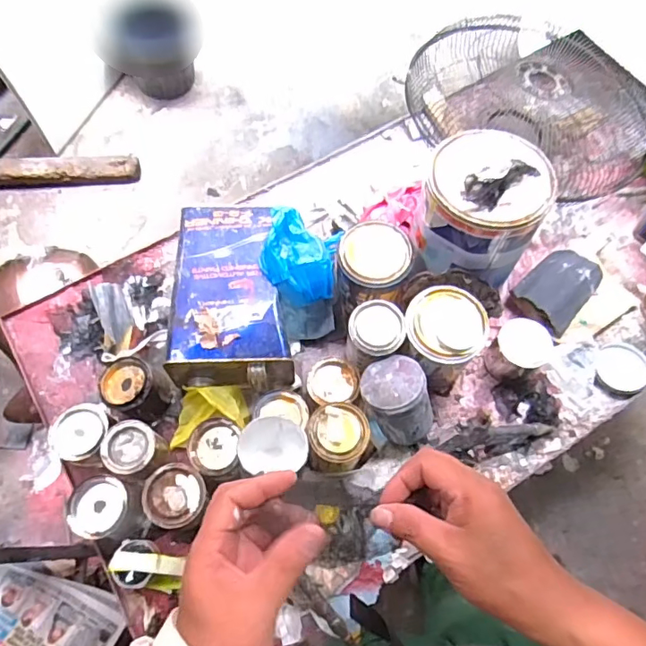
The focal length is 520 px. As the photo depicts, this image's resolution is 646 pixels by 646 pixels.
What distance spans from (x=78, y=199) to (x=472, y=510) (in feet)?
5.841

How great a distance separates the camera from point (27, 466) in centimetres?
139.1

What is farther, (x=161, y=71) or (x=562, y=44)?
(x=161, y=71)

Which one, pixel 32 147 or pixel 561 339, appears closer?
pixel 561 339

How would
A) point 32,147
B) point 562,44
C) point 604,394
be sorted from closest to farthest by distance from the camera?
1. point 604,394
2. point 562,44
3. point 32,147

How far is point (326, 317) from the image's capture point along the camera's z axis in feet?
2.521

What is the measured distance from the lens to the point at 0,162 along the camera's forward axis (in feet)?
5.684

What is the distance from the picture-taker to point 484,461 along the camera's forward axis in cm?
73.0

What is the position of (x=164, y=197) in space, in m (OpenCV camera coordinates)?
(-0.545, -0.432, 1.779)

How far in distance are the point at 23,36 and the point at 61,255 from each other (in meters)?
0.742

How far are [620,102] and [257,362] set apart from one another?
2.686 feet

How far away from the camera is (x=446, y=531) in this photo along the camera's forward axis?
1.102 feet

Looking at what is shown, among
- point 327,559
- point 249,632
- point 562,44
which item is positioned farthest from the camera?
point 562,44

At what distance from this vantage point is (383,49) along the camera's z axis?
193.5 cm

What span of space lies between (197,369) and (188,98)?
160.6 centimetres

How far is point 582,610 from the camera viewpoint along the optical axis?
1.017 feet

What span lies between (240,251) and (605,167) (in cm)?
69.7

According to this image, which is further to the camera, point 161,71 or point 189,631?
point 161,71

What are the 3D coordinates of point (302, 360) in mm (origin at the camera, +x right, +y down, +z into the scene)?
(-30, 56, 785)

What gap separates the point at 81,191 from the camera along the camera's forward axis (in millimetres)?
1773

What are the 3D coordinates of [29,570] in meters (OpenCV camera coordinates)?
(-0.570, 0.480, 1.005)

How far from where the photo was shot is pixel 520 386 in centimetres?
77.0

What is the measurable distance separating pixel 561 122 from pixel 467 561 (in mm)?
900
